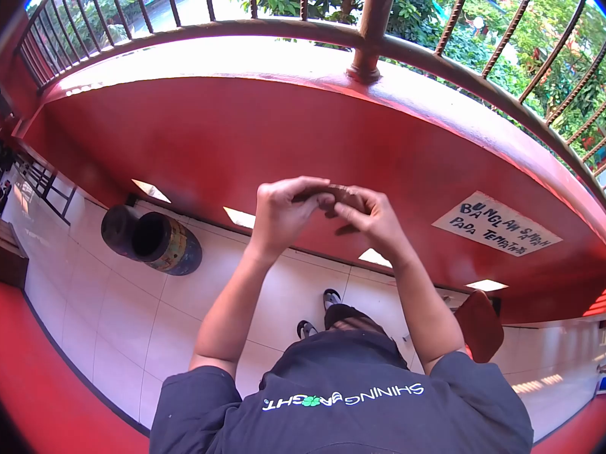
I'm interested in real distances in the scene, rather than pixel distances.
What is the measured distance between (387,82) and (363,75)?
0.053 meters

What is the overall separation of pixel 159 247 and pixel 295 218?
1.020 meters

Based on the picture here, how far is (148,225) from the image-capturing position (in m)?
1.052

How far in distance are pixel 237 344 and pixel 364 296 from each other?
1.222 meters

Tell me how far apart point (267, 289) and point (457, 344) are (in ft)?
4.071

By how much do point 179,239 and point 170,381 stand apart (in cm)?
98.6

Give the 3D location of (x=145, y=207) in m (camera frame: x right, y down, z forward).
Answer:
(-1.301, -0.159, 1.595)

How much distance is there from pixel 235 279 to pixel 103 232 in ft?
4.416

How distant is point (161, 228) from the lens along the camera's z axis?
1.033m

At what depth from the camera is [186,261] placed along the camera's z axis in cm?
123.9

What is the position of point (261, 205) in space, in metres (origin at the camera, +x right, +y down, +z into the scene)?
(-0.056, -0.029, 0.314)

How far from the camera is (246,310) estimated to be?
34.8 cm

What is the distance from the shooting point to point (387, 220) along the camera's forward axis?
1.048ft

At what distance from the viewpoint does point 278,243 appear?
1.054ft

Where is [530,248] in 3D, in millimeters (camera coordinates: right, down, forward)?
(842, 82, 550)

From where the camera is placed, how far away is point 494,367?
230mm

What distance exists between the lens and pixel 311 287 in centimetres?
141.6

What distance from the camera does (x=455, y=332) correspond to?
0.967ft
